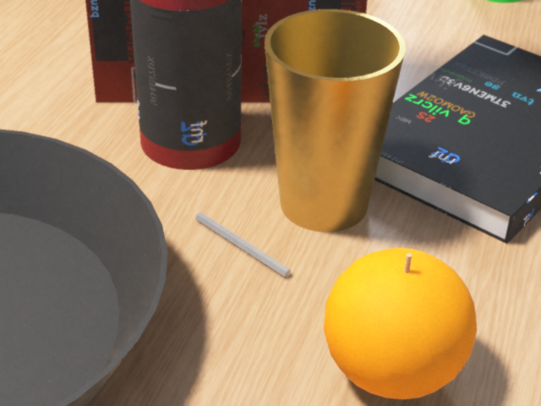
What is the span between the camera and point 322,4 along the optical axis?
66.2 cm

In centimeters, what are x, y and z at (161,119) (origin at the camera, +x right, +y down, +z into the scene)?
(-6.6, -5.1, 62.8)

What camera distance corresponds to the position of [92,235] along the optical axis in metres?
0.581

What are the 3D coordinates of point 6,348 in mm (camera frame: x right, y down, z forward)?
(-134, 74, 523)

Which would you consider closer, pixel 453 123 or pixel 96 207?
pixel 96 207

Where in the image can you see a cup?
[330, 112]

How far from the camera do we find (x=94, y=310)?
1.787 feet

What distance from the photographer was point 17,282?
1.839 ft

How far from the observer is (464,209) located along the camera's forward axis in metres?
0.610

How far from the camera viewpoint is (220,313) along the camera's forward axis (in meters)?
0.551

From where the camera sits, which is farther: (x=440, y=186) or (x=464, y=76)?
(x=464, y=76)

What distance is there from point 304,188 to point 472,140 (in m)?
0.126

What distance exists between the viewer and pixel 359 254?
0.590 metres

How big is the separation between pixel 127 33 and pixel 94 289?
0.637 ft

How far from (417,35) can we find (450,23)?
3.5 centimetres

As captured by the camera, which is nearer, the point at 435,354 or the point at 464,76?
the point at 435,354

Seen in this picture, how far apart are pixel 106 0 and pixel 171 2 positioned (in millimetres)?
96

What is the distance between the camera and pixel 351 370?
1.583 feet
